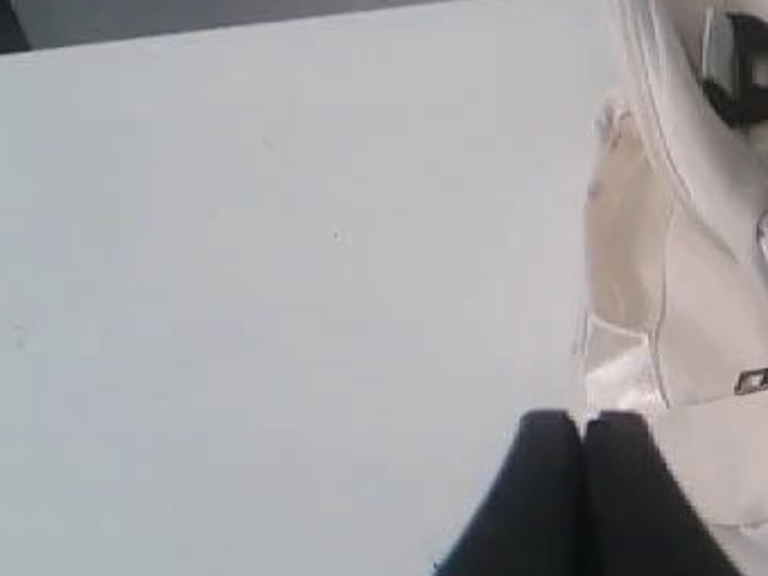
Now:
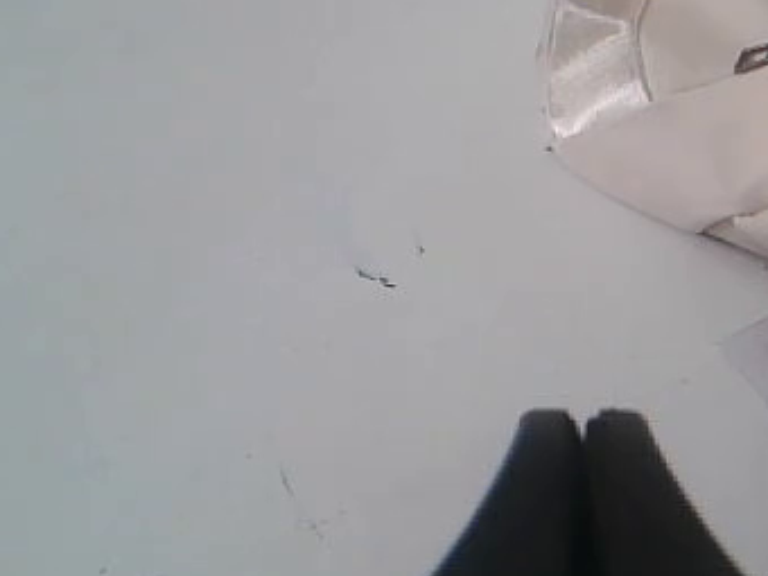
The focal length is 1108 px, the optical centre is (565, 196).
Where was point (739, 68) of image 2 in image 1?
[739, 390]
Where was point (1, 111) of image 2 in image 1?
[132, 411]
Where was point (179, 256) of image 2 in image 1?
[289, 551]
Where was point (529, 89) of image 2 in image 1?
[568, 373]
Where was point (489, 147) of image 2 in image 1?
hidden
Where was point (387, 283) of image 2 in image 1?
hidden
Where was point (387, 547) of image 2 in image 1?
out of view
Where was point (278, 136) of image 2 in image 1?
[362, 428]
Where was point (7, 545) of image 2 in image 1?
out of view
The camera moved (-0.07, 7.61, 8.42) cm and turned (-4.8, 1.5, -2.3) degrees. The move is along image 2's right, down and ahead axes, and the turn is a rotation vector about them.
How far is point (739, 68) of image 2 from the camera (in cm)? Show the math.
Same point in image 1: (739, 390)
Lens distortion: small
Corrected for the turn = (739, 390) rotated by (4.8, -1.5, 2.3) degrees = (702, 301)
Shift in y = 301 - 68 = 233 px
Pixels from centre = 301 - 196 = 105 px
Depth = (focal length * move down - pixels from centre * move ahead) / shift = (1108 * 7.61 - 105 * 8.42) / 233 = (8431.88 - 884.1) / 233 = 7547.78 / 233 = 32.4 cm
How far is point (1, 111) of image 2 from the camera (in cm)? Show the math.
Same point in image 1: (132, 411)
Lens distortion: small
Corrected for the turn = (132, 411) rotated by (4.8, -1.5, 2.3) degrees = (97, 300)
Shift in y = 300 - 111 = 189 px
Pixels from centre = 300 - 196 = 104 px
Depth = (focal length * move down - pixels from centre * move ahead) / shift = (1108 * 7.61 - 104 * 8.42) / 189 = (8431.88 - 875.68) / 189 = 7556.2 / 189 = 40.0 cm
